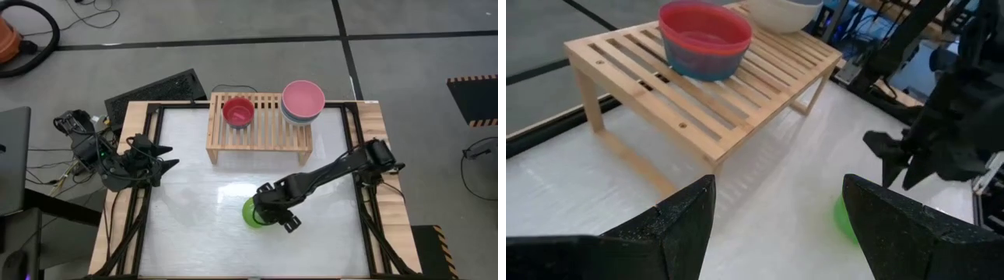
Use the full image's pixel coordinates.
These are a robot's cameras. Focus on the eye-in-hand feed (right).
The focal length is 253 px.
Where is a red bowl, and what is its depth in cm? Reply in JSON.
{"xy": [706, 35], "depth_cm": 36.3}
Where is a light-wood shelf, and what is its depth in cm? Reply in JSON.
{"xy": [700, 92], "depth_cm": 32.1}
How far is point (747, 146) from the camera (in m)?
0.524
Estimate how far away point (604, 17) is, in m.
2.289
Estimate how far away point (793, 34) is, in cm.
52.1
